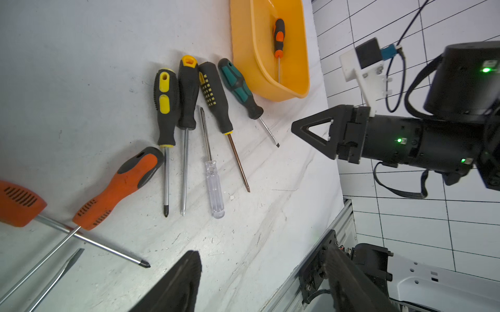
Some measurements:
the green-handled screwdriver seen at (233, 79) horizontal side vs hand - left
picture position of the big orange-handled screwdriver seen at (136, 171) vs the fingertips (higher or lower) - higher
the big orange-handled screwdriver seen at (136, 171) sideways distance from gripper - left: 11.3 cm
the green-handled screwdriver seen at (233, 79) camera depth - 26.1 cm
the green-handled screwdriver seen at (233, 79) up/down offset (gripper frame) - up: 6.6 cm
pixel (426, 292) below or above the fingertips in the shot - below
